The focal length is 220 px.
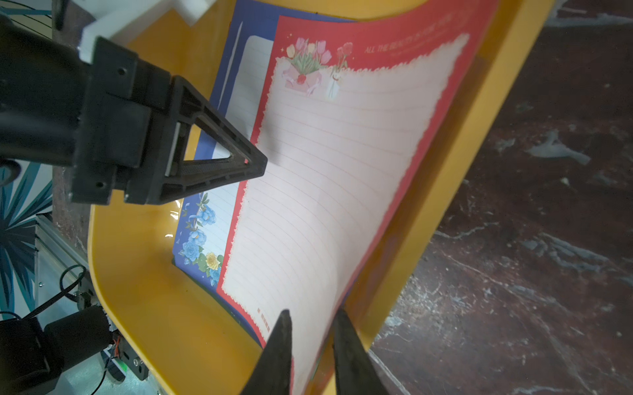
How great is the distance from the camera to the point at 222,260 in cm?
22.2

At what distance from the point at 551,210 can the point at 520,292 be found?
0.159ft

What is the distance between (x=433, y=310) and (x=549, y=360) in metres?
0.062

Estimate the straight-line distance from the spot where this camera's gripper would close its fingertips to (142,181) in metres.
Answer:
0.101

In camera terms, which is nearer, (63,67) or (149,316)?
(63,67)

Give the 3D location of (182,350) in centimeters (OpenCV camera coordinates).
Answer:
(-11.4, 12.9, 19.7)

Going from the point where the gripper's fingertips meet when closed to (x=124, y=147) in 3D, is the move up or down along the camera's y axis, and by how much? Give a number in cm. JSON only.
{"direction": "up", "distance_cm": 6.9}

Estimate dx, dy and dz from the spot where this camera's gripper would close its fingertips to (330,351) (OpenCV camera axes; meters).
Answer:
(0.009, 0.021, 0.013)

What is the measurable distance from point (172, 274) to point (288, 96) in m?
0.223

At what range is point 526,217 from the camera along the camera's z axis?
13.0cm

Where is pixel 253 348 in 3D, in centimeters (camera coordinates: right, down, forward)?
(-5.5, 13.8, 21.3)

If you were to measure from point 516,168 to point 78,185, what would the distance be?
0.715 feet

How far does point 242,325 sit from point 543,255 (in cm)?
23.9

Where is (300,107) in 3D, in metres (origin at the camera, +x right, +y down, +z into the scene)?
(-0.008, -0.061, 0.168)

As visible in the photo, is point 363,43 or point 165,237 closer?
point 363,43

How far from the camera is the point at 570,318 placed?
4.95 inches

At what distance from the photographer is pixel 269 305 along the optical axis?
195mm

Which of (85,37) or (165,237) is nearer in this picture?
(85,37)

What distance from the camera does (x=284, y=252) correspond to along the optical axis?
177 mm

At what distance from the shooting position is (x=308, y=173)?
0.540 ft

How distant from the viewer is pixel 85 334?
303 millimetres

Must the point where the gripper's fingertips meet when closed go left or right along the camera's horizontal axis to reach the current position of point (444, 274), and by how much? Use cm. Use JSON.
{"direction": "right", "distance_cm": 9.0}

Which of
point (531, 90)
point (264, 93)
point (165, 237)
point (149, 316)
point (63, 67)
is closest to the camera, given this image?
point (63, 67)

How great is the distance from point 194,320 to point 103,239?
11.2cm

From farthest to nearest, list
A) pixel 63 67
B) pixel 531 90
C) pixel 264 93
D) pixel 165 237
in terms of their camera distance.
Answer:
pixel 165 237 > pixel 264 93 > pixel 531 90 > pixel 63 67

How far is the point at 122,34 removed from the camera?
0.106 m

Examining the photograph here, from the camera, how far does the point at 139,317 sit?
208 millimetres
